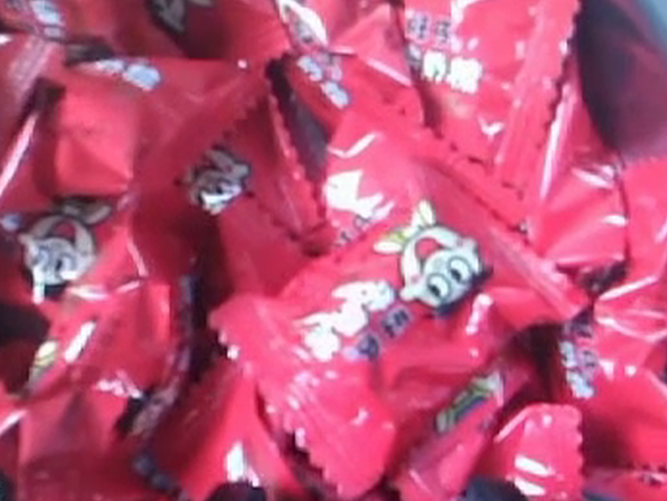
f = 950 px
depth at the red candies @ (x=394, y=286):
12.4 cm
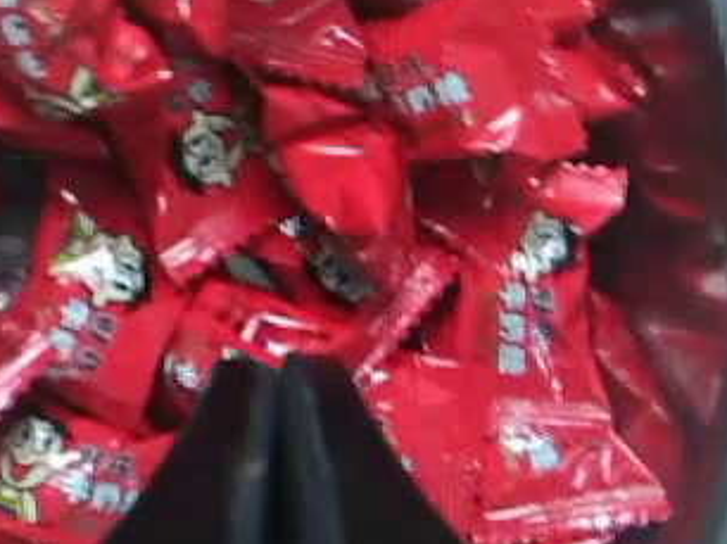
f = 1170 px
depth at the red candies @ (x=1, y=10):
14.3 cm
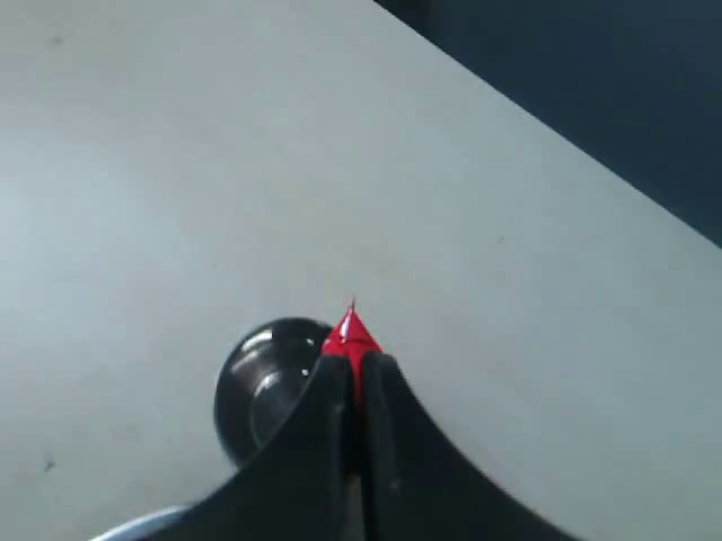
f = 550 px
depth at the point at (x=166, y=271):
32.7 cm
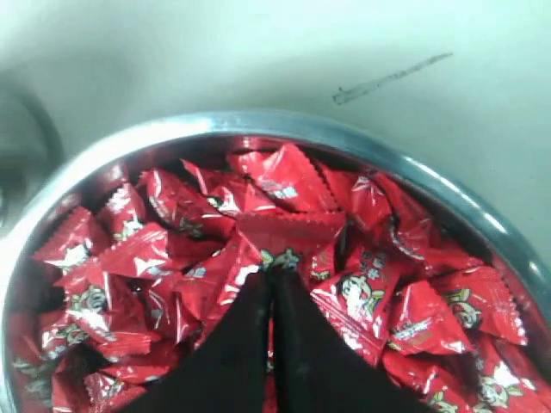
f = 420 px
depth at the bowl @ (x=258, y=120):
13.0 cm
